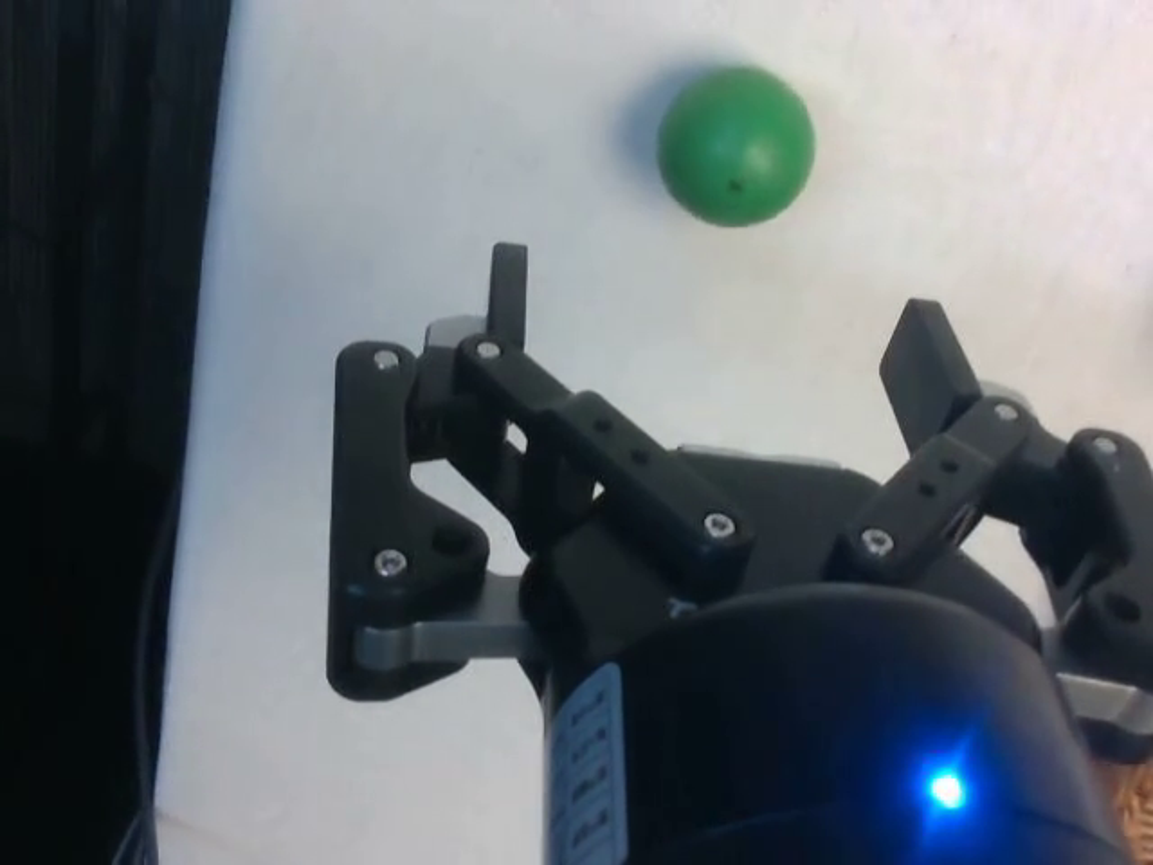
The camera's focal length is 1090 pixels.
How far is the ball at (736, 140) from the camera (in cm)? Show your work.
True span ≈ 4.3 cm
Opposite edges: (736, 65), (736, 226)
Span in the image = 226 − 65 = 161 px
Distance from the camera = focal length × true span / span in the image = 1090 × 4.3 / 161 = 29.1 cm
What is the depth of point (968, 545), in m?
0.43
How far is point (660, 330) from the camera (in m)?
0.37
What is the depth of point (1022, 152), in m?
0.33
